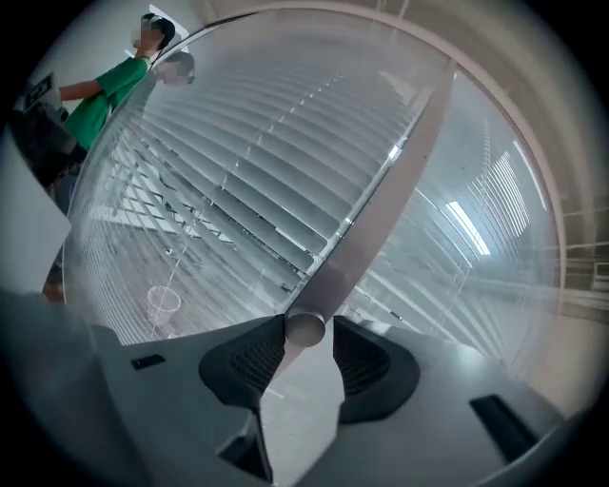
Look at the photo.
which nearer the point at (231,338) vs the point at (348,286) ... point at (231,338)
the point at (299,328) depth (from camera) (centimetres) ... 9.4
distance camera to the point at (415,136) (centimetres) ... 10.5
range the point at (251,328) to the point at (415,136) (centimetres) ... 21.2
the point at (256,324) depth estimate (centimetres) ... 7.4
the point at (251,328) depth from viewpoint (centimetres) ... 6.9
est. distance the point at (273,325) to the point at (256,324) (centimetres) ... 1.4
